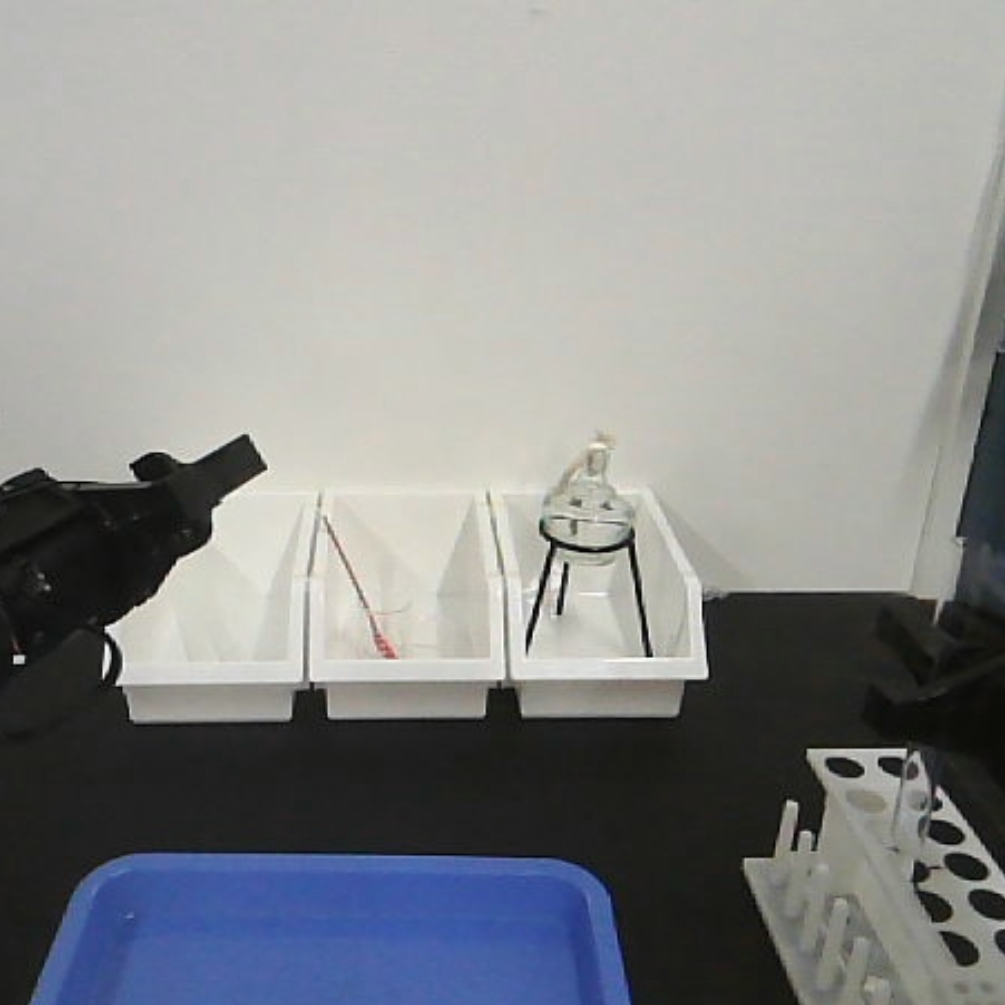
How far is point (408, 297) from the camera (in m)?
0.963
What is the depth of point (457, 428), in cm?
101.3
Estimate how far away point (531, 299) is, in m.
0.963
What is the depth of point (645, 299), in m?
0.966
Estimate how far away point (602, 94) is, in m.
0.897
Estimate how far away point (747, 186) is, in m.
0.934
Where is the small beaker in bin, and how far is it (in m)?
(395, 616), 1.020 m
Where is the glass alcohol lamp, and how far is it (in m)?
(589, 522), 0.936 m
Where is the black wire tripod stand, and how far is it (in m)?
(627, 547), 0.997 m
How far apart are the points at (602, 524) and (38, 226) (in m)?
0.546
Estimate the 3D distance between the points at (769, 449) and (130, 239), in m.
0.608
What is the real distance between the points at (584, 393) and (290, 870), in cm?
50.8
